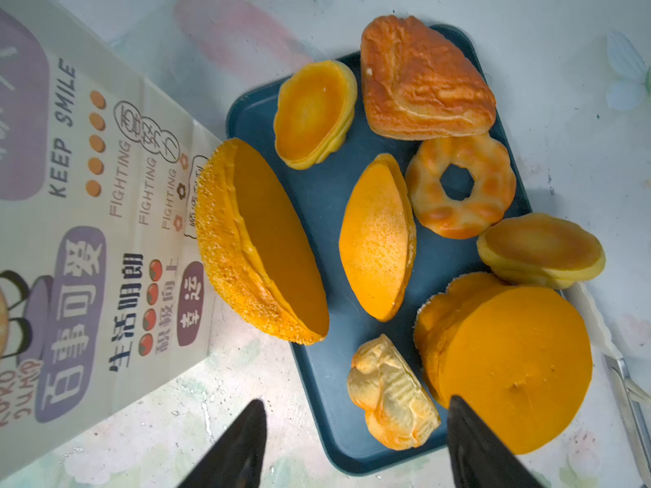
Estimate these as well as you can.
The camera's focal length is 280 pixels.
- required jaw opening for the pale knotted bun at pixel [390, 393]: 4.7 centimeters
- farther item, the thick round cake at pixel [512, 367] vs the dark blue tray at pixel [326, 190]: The dark blue tray
